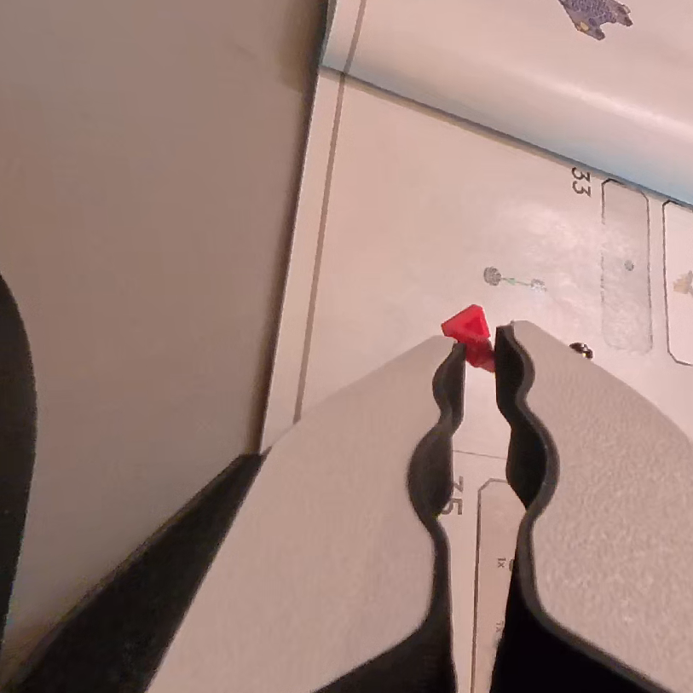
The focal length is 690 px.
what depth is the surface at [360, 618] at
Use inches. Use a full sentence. In camera coordinates, the surface at [360, 618] has a depth of 2.8in.
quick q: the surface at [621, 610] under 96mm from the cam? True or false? True.
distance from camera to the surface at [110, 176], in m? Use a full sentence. The z-distance from the camera to the surface at [110, 176] is 0.162m.
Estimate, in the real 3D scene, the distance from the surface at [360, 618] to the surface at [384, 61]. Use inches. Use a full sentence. Taking depth into account, the surface at [360, 618] and the surface at [384, 61] are 5.9in apart.
